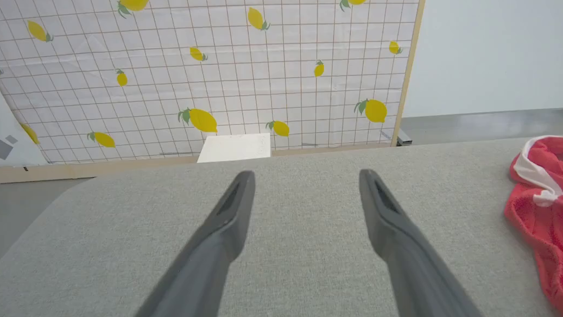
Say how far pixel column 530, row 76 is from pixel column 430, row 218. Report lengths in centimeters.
Roughly 125.1 cm
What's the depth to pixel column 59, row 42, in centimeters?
Roughly 72.5 cm
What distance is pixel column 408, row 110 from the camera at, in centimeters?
Roughly 110.2 cm
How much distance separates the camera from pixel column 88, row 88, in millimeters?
Roughly 802 mm
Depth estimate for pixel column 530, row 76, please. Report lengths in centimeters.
Roughly 104.3 cm
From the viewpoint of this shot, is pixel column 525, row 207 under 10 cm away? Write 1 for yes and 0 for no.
0
